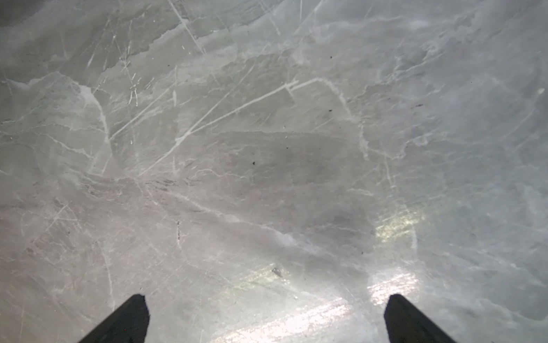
(1) what is distance of point <21, 54> to the camera
[millimetres] A rough figure will do.
Solution: 207 millimetres
(2) Please tell me the depth of point <323, 174> as seen from the camera. [millimetres] A rough figure will do.
Solution: 158 millimetres
(3) Give the depth of point <516, 131> relative to the camera. [millimetres] A rough figure will do.
Solution: 139 millimetres
(4) What's the z-distance of point <439, 36> from the camera in millimetres? A rough figure will do.
Solution: 146 millimetres
